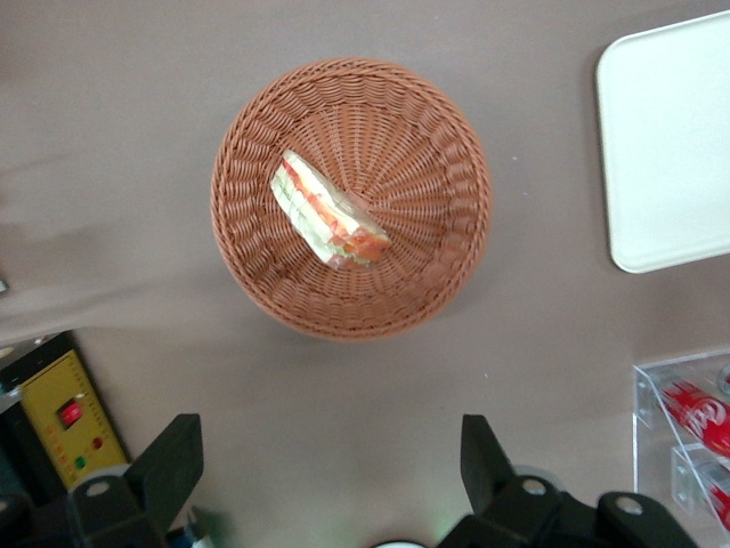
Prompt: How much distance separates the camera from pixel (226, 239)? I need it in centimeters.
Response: It's roughly 46.6cm from the lens.

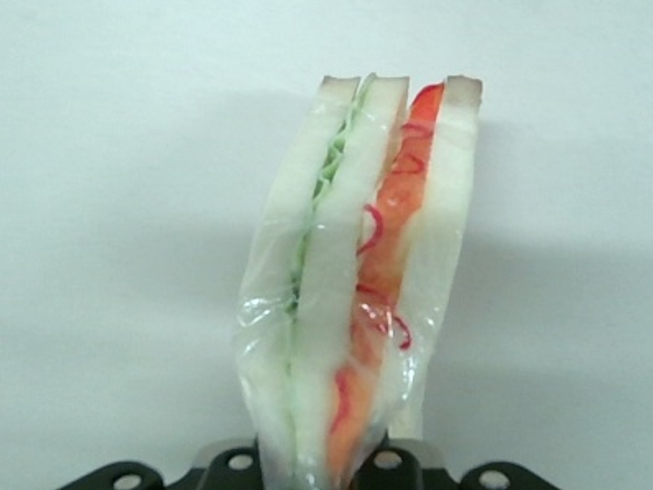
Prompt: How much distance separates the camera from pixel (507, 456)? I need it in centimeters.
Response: It's roughly 25.7cm from the lens.

